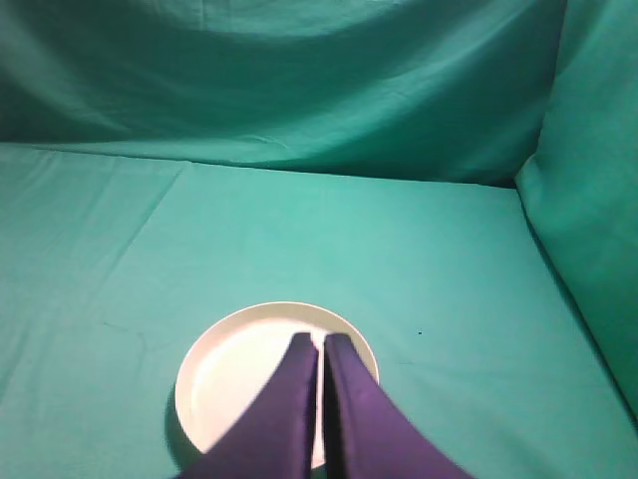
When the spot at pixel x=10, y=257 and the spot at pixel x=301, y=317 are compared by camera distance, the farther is the spot at pixel x=10, y=257.
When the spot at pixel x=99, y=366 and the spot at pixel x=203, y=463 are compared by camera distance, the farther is the spot at pixel x=99, y=366.
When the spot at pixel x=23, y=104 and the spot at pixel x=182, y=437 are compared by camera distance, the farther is the spot at pixel x=23, y=104.
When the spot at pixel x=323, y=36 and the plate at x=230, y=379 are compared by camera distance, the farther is the spot at pixel x=323, y=36.
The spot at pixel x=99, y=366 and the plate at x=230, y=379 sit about 13.2 cm from each other.
